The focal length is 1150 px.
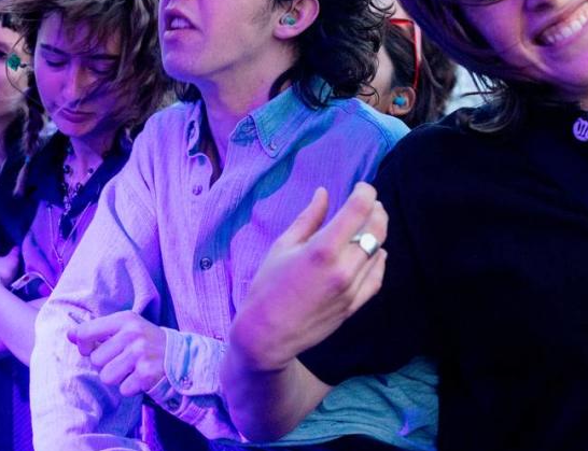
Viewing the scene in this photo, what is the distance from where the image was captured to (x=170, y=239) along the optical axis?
219 centimetres

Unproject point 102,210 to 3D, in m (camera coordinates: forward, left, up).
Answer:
(2.30, 0.38, 0.03)

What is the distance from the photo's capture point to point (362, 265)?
129 centimetres

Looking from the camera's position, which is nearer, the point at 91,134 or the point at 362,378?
the point at 362,378

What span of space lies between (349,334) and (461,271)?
0.60ft

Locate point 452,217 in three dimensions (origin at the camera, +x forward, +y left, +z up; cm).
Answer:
(164, -23, 1)

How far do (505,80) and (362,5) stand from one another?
2.45ft

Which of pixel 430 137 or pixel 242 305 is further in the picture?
pixel 430 137

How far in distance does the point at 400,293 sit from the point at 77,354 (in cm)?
77

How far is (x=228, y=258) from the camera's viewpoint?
2094mm

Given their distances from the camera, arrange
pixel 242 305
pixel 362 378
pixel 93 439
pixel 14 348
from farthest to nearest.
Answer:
pixel 14 348, pixel 93 439, pixel 362 378, pixel 242 305

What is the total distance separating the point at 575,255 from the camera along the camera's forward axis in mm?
1517

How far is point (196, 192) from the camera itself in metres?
2.19

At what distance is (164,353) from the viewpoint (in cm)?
179

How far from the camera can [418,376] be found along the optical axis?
5.67 feet

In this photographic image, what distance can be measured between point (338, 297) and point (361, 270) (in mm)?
43

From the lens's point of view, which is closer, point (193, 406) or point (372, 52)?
point (193, 406)

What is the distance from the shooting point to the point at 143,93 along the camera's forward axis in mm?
2736

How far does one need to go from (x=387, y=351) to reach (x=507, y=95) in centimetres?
43

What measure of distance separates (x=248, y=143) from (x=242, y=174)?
9 centimetres

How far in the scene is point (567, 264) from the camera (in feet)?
4.98

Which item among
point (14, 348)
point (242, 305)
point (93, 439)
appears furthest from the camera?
point (14, 348)

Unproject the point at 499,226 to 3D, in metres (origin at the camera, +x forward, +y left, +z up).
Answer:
(1.60, -0.29, 0.00)
